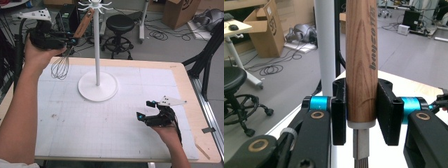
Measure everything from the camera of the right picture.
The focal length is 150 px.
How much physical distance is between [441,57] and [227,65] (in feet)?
9.844

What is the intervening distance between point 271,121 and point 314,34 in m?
1.570

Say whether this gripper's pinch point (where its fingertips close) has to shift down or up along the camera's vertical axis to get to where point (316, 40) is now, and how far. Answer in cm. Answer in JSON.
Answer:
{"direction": "up", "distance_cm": 68.2}

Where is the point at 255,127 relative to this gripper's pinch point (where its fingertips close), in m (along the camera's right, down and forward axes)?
(-0.665, 0.348, 1.162)

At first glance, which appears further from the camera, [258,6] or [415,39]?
[415,39]

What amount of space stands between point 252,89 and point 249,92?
0.050 m

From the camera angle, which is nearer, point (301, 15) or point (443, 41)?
point (443, 41)

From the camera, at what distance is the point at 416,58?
6.852 ft

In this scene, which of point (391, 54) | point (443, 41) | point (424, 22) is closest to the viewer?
point (391, 54)

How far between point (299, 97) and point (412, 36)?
2448 mm

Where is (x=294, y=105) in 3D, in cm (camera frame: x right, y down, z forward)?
(-38.9, 20.2, 146.1)

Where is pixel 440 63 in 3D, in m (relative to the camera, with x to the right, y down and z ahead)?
(1.450, -0.286, 1.997)

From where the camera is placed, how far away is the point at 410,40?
2617 millimetres

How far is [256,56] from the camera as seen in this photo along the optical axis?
224.7cm

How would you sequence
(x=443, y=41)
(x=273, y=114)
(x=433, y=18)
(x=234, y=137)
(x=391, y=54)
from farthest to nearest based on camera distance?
(x=433, y=18) > (x=443, y=41) > (x=391, y=54) > (x=273, y=114) > (x=234, y=137)

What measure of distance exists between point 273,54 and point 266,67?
0.275 meters

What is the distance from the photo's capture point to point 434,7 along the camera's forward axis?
8.995ft

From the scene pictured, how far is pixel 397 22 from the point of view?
3460mm

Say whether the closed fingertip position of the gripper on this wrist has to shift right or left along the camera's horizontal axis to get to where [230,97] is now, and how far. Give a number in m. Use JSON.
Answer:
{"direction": "left", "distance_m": 0.777}

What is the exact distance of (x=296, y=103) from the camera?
58.39 inches

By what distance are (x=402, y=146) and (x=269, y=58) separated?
2.176 metres

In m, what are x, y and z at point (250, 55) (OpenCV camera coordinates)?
(-1.233, -0.409, 2.274)

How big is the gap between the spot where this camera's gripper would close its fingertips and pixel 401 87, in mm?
578

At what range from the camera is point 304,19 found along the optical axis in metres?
3.095

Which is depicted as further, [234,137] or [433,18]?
[433,18]

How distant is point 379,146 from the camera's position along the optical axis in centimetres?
42.3

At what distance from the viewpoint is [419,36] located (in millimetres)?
2772
